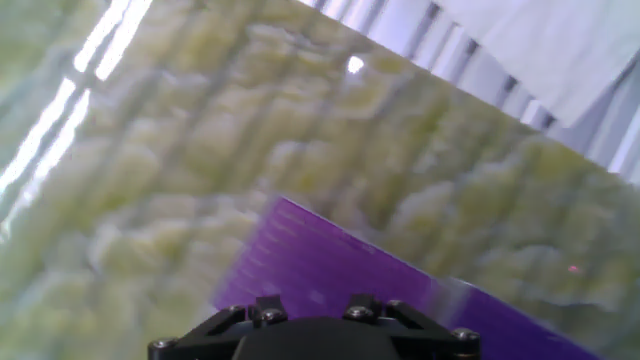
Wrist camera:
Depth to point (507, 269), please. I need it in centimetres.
33.8
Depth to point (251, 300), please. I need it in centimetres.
28.0
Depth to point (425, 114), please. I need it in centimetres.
34.2
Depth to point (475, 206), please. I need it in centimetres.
34.0
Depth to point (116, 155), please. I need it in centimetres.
32.5
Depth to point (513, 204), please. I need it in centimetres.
34.2
